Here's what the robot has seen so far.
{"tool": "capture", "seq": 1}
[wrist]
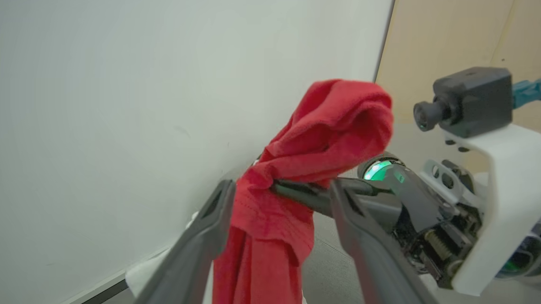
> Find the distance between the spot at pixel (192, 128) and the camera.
The spot at pixel (192, 128) sits about 0.664 m away.
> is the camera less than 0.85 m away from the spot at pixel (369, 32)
no
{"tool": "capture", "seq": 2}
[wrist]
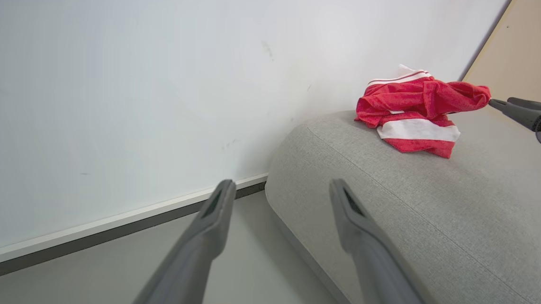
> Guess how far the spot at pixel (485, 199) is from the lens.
The spot at pixel (485, 199) sits about 0.342 m away.
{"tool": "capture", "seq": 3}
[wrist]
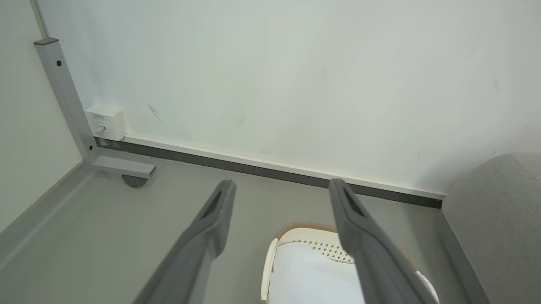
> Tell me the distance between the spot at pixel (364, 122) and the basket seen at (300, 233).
0.370 m or so.
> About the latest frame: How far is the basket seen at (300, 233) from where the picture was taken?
Roughly 0.489 m.
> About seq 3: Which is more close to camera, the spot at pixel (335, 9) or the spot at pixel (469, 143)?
The nearer one is the spot at pixel (335, 9).
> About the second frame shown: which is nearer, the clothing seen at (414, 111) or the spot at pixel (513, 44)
That's the clothing seen at (414, 111).
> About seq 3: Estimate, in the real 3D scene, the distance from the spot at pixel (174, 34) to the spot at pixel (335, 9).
0.384 m
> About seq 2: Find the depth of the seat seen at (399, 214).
Roughly 0.342 m from the viewpoint.
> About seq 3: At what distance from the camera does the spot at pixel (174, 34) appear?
Roughly 0.587 m.
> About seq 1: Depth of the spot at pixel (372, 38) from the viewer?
Maybe 1.383 m.
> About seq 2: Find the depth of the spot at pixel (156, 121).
Estimated at 0.449 m.
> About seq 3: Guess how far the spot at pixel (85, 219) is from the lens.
I'd estimate 0.585 m.
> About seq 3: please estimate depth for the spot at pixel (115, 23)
The spot at pixel (115, 23) sits about 0.587 m away.
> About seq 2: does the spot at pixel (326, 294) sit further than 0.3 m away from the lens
yes
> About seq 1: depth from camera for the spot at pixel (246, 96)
I'd estimate 0.785 m.
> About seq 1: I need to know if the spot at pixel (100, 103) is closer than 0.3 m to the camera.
no
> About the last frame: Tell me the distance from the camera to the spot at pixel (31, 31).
Looks like 0.448 m.
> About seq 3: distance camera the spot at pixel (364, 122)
0.656 m or so.
